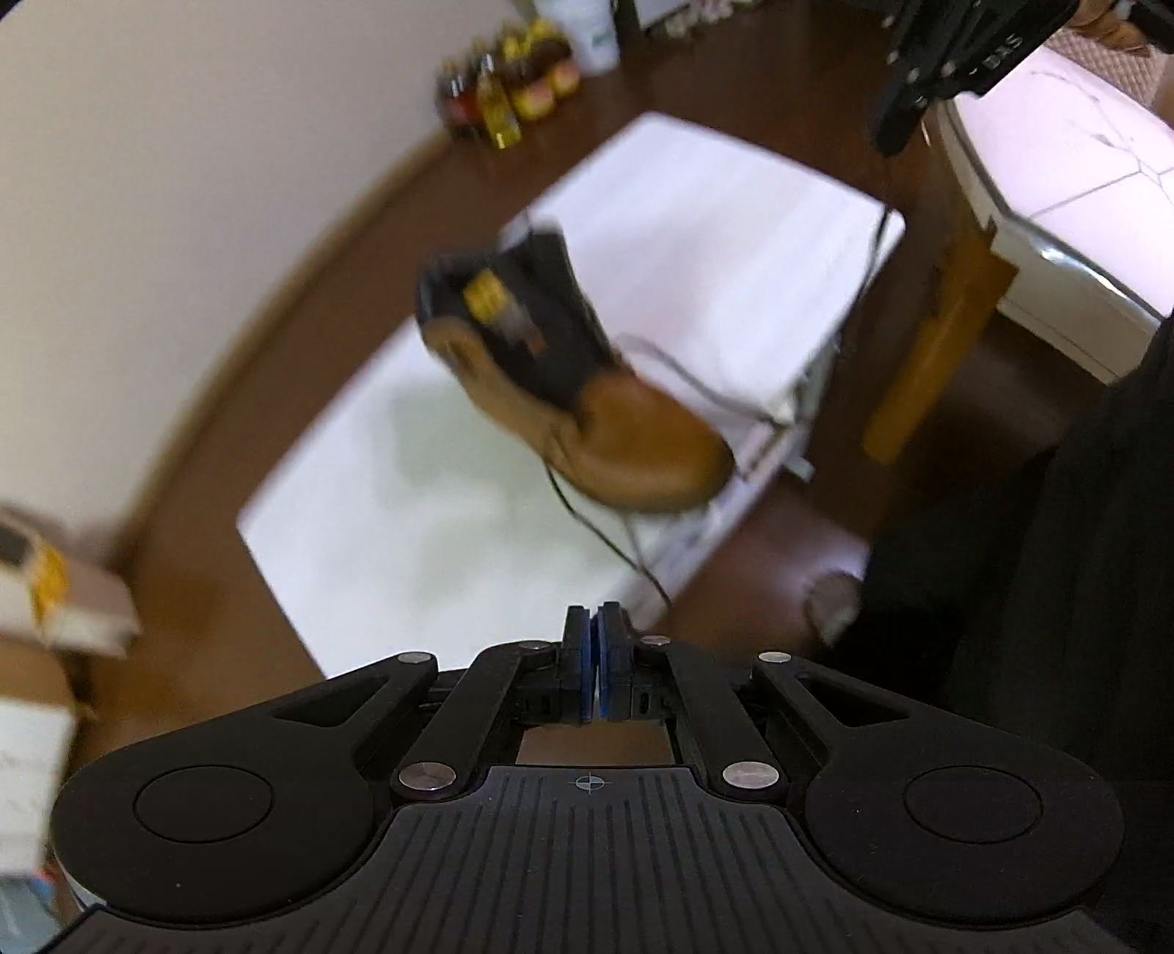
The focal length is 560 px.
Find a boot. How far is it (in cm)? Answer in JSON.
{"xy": [511, 323], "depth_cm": 37.7}
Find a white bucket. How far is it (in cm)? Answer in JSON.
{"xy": [588, 21], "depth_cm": 160.0}
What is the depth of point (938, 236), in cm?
122.7
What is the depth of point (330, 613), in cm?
45.2
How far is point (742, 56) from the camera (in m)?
1.731
